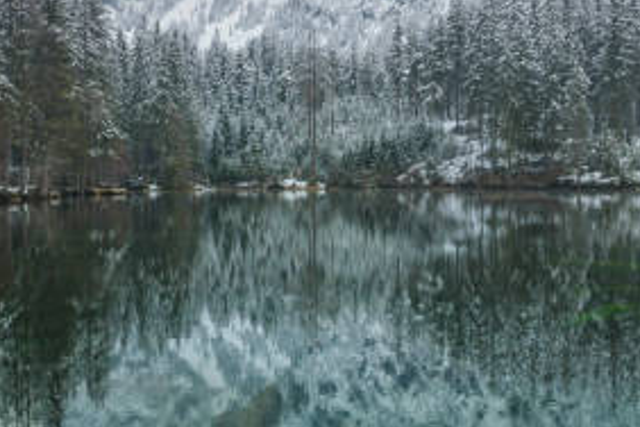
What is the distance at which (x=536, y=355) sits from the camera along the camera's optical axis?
1258 centimetres

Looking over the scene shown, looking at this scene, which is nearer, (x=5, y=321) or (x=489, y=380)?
(x=489, y=380)

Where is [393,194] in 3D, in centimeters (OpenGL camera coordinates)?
(712, 191, -7928)

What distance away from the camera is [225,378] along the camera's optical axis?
11.6m

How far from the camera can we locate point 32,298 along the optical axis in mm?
16446

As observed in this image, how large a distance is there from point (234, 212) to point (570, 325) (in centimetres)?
3740

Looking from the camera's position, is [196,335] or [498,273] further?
[498,273]

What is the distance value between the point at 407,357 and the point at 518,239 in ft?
62.9

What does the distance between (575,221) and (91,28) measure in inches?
1737

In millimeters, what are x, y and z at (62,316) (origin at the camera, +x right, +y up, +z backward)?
(-4929, -1974, -14796)

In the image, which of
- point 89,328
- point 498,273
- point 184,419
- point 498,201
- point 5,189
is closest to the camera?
point 184,419

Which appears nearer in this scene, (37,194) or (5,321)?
(5,321)

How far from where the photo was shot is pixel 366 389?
36.3ft

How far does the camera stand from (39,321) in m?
14.2

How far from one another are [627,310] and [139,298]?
10.1 metres

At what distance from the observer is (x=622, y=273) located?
21495 mm

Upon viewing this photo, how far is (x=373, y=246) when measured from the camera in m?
29.2

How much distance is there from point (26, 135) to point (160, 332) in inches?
1770

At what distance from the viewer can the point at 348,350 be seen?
13.3 meters

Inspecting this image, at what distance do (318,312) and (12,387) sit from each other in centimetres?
763

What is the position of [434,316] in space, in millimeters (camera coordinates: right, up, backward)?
(2206, -2020, -15815)

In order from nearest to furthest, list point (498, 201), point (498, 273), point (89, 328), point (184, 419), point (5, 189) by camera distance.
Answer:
1. point (184, 419)
2. point (89, 328)
3. point (498, 273)
4. point (5, 189)
5. point (498, 201)

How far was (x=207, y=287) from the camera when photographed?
63.7 ft
